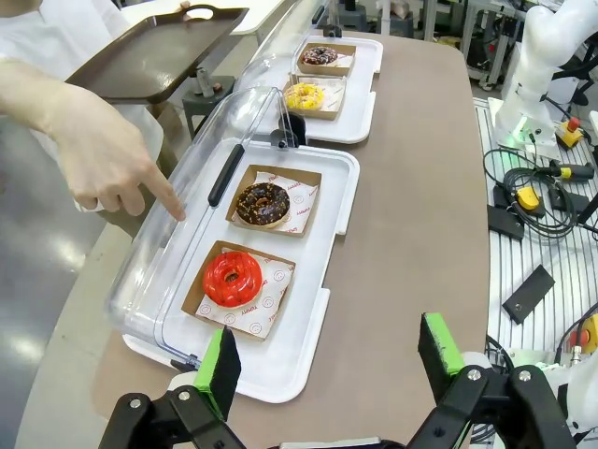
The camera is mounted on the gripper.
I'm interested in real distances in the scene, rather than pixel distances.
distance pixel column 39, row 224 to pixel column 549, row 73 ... 275.1cm
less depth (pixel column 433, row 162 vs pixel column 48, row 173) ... pixel column 433, row 162
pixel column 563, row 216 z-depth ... 69.9cm
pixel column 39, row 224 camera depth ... 184.7cm
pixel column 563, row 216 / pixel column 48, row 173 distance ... 303.8cm
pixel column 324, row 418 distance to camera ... 41.8cm
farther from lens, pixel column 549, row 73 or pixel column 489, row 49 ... pixel column 489, row 49
